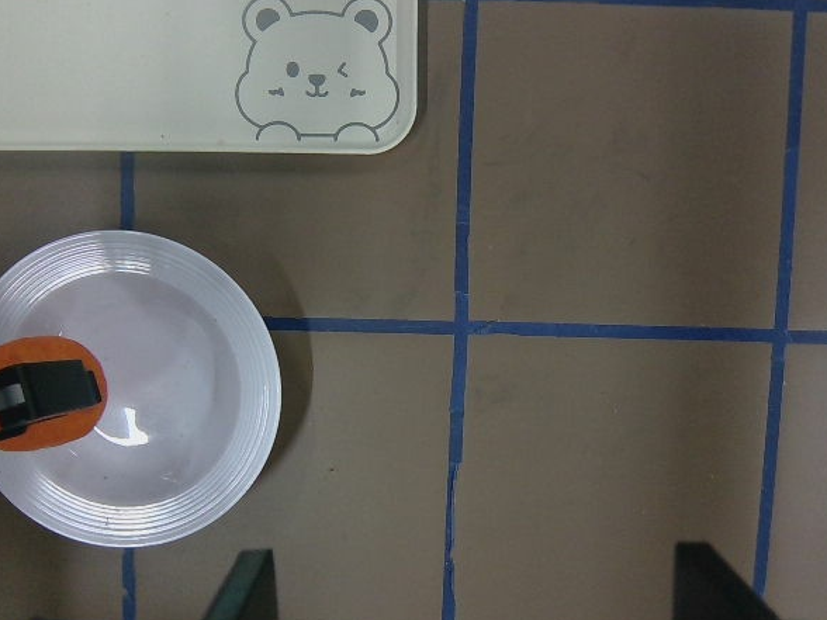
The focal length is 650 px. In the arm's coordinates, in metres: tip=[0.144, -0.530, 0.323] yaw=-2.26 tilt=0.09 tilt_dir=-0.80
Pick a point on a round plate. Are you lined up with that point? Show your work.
Round plate: pixel (183, 437)
Spot straight below the gripper: (435, 392)
Error right in the image ≈ -0.190 m
Error up in the image ≈ -0.028 m
Image right, in the arm's axes = (cos(yaw), sin(yaw)) = (cos(-2.26), sin(-2.26)) = (-0.636, -0.772)
Image up, in the arm's axes = (-sin(yaw), cos(yaw)) = (0.772, -0.636)
Move = error right × image right + error up × image up = -0.190 × (-0.636, -0.772) + (-0.028) × (0.772, -0.636) = (0.099, 0.164) m
Target = tip + move = (0.144, -0.530) + (0.099, 0.164) = (0.243, -0.366) m
Length of the move = √(0.099² + 0.164²) = 0.192 m
Lined up (within 0.02 m)? 0.192 ≥ 0.02, so no
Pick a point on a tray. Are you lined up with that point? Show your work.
Tray: pixel (293, 70)
Spot straight below the gripper: (435, 392)
Error right in the image ≈ -0.097 m
Error up in the image ≈ 0.236 m
Image right, in the arm's axes = (cos(yaw), sin(yaw)) = (cos(-2.26), sin(-2.26)) = (-0.636, -0.772)
Image up, in the arm's axes = (-sin(yaw), cos(yaw)) = (0.772, -0.636)
Move = error right × image right + error up × image up = -0.097 × (-0.636, -0.772) + 0.236 × (0.772, -0.636) = (0.244, -0.075) m
Target = tip + move = (0.144, -0.530) + (0.244, -0.075) = (0.388, -0.605) m
Length of the move = √(0.244² + (-0.075)²) = 0.255 m
Lined up (within 0.02 m)? 0.255 ≥ 0.02, so no
